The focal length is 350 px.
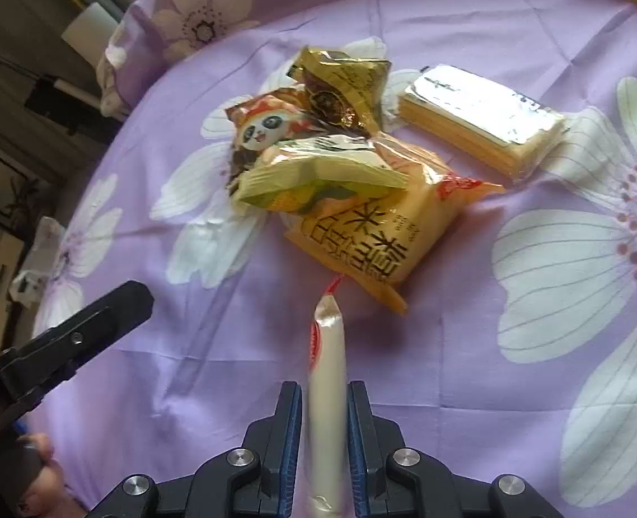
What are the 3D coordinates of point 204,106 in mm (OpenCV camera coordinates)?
(-129, -178, 354)

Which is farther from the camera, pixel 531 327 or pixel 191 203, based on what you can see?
pixel 191 203

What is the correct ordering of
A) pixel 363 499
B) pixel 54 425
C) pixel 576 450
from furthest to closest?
pixel 54 425 → pixel 576 450 → pixel 363 499

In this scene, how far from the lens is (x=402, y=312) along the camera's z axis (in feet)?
0.488

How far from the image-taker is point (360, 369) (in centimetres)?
15.3

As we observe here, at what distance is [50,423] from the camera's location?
0.234 meters

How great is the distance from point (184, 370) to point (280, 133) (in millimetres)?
166

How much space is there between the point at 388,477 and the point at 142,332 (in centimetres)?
22.2

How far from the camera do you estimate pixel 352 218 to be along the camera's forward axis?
0.162 m

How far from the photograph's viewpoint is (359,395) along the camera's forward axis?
10.1 cm

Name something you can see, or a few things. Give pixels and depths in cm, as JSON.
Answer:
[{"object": "crinkled gold foil bag", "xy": [345, 82], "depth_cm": 20.4}, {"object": "white snack packet", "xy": [326, 413], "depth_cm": 10.5}, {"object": "purple flowered cloth", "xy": [467, 378], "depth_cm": 13.0}, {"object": "orange packet", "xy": [373, 232], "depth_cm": 15.2}, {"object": "panda bag", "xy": [266, 127], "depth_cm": 22.5}, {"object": "pale yellow packet", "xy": [323, 171], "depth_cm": 15.0}]

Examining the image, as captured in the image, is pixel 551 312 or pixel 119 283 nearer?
pixel 551 312

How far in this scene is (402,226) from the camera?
0.144 m

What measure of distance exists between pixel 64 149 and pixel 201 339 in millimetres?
2163

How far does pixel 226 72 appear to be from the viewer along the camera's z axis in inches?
14.81

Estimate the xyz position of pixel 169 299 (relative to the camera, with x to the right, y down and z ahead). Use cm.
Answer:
(-10.8, 2.7, 23.3)

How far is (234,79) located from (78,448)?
405 mm

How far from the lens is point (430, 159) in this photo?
0.163 m
